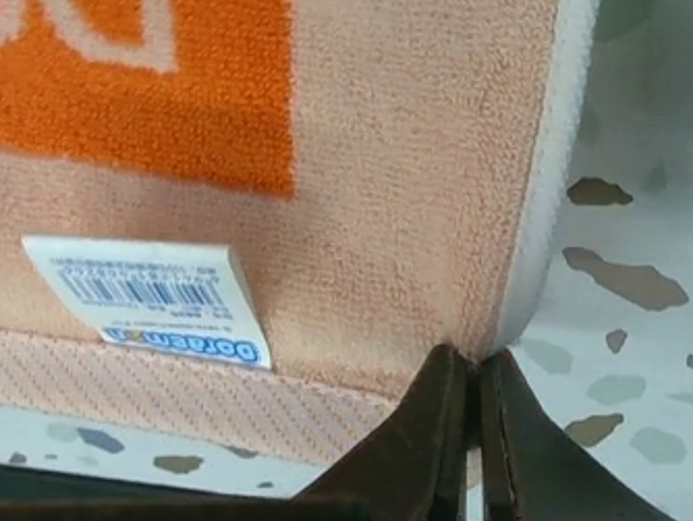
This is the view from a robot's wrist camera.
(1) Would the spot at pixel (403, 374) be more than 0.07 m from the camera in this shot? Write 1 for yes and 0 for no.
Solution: 1
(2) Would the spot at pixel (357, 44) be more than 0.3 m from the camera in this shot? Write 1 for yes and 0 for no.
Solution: 0
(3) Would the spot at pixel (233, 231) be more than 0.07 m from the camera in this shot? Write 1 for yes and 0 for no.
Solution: 1
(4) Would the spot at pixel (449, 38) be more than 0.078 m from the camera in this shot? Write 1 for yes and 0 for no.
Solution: 1
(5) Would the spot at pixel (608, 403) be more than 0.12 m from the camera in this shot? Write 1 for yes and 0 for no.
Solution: 1
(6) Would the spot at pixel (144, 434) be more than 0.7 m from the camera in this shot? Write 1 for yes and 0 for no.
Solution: 0
